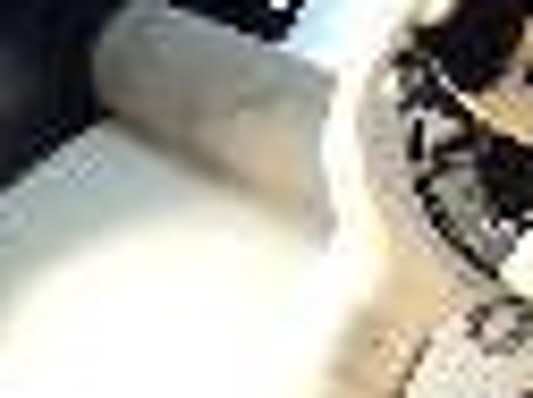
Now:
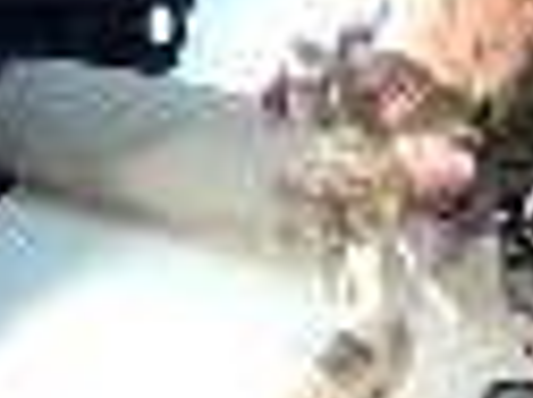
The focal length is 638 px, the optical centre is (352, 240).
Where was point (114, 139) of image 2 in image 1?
[213, 92]
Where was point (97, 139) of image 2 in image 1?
[197, 88]
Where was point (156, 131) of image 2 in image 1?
[254, 93]
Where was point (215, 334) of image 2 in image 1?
[273, 304]
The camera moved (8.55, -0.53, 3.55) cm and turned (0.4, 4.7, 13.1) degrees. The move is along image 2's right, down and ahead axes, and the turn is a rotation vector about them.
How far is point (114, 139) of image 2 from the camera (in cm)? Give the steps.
In image 1: (213, 92)
Lens distortion: too large to triangulate
Depth ≈ 249.5 cm
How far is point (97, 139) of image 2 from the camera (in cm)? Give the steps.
In image 1: (197, 88)
Lens distortion: too large to triangulate
Depth ≈ 251.4 cm
